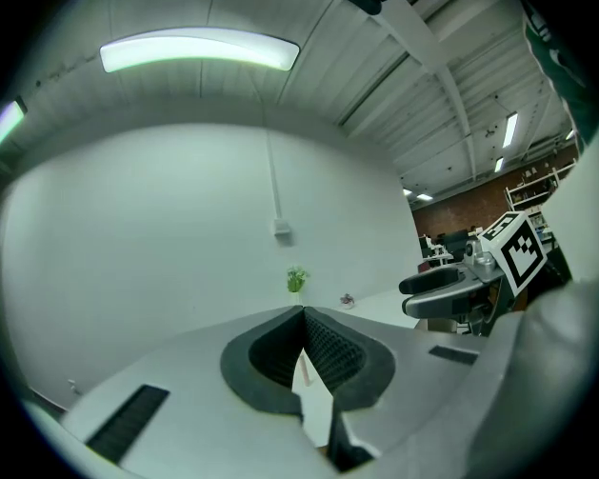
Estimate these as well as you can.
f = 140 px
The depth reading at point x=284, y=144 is one hundred one centimetres.
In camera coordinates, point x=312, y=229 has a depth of ninety-six centimetres.
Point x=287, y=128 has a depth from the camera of one hundred seven centimetres.
